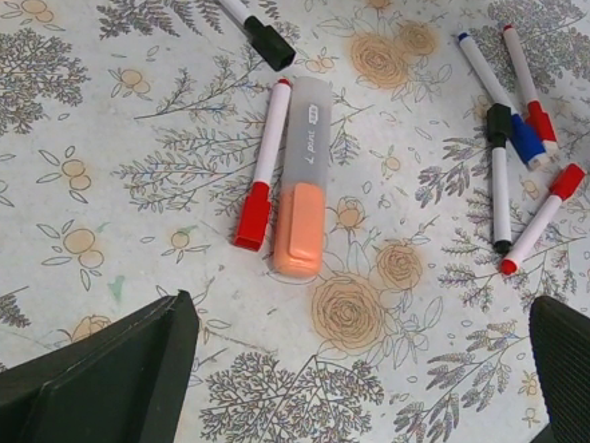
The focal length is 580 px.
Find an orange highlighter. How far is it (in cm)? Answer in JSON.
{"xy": [300, 230], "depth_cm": 27.9}
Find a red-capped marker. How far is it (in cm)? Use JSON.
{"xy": [563, 186], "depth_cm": 37.6}
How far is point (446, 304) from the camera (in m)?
0.315
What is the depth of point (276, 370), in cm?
26.4
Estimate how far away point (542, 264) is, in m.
0.355
